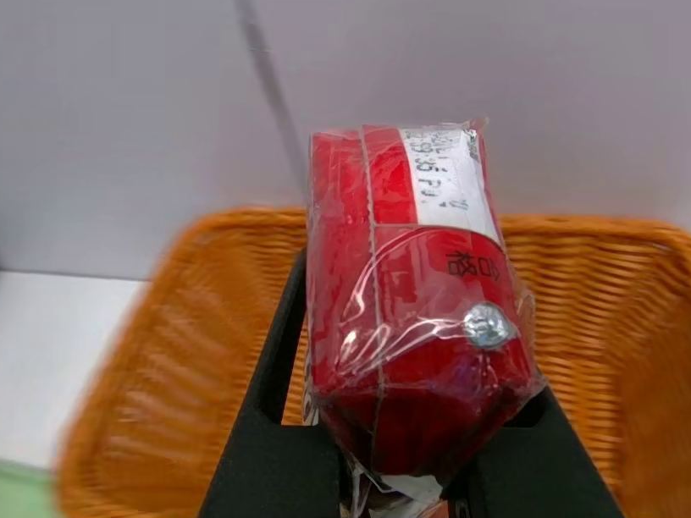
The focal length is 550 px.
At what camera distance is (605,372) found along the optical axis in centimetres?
33.6

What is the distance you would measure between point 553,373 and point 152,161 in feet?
0.956

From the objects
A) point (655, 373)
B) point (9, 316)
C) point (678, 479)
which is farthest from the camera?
point (9, 316)

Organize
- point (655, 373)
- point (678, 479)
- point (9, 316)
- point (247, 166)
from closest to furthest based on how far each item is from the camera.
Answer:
1. point (678, 479)
2. point (655, 373)
3. point (247, 166)
4. point (9, 316)

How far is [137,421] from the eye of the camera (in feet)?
0.962

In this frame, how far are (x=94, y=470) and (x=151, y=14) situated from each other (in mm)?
234

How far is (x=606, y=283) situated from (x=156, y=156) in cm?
28.8

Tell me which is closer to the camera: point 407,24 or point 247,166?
point 407,24

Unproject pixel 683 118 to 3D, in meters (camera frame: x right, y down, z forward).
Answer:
(0.162, -0.067, 0.270)

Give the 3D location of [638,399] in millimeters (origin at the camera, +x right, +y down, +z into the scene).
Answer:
(159, 77, 300)

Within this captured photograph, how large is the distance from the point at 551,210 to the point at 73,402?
13.64 inches

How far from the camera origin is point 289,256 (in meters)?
0.374

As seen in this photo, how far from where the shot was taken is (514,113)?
0.945ft

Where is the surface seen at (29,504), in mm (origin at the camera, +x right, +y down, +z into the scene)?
(-193, 150, 323)

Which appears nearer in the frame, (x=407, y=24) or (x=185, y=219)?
(x=407, y=24)

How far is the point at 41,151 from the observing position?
1.262 feet

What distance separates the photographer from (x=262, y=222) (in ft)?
1.169

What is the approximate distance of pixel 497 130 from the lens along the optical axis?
0.296 m

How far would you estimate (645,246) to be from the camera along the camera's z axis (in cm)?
29.4

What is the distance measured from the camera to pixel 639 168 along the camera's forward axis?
293mm

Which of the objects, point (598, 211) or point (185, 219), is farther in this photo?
point (185, 219)

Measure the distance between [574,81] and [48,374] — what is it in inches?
15.84

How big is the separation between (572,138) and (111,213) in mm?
321
